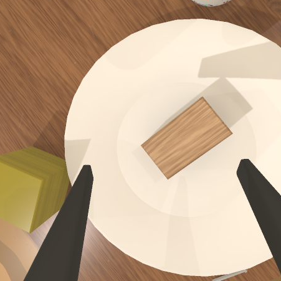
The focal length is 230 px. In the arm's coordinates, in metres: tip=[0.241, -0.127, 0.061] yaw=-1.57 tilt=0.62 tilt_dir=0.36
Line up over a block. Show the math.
Block: at (186, 138)
Going straight down, the gripper lands at: (173, 150)
Error right in the image ~ 0.010 m
Error up in the image ~ 0.009 m
Image right, in the arm's axes = (cos(yaw), sin(yaw)) = (cos(-1.57), sin(-1.57)) = (0.001, -1.000)
Image up, in the arm's axes = (-sin(yaw), cos(yaw)) = (1.000, 0.001)
Move = error right * image right + error up * image up = 0.010 * (0.001, -1.000) + 0.009 * (1.000, 0.001) = (0.009, -0.010) m
Goal = tip + move = (0.241, -0.127) + (0.009, -0.010) = (0.250, -0.137) m
Distance to move = sqrt(0.009**2 + (-0.010)**2) = 0.013 m
Already lined up (within 0.02 m)? 0.013 < 0.02, so yes
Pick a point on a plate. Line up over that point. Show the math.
Plate: at (209, 190)
Going straight down, the gripper lands at: (173, 150)
Error right in the image ~ 0.028 m
Error up in the image ~ -0.041 m
Image right, in the arm's axes = (cos(yaw), sin(yaw)) = (cos(-1.57), sin(-1.57)) = (0.001, -1.000)
Image up, in the arm's axes = (-sin(yaw), cos(yaw)) = (1.000, 0.001)
Move = error right * image right + error up * image up = 0.028 * (0.001, -1.000) + (-0.041) * (1.000, 0.001) = (-0.041, -0.028) m
Goal = tip + move = (0.241, -0.127) + (-0.041, -0.028) = (0.200, -0.155) m
Distance to move = sqrt((-0.041)**2 + (-0.028)**2) = 0.050 m
Already lined up (within 0.02 m)? 0.050 >= 0.02, so no
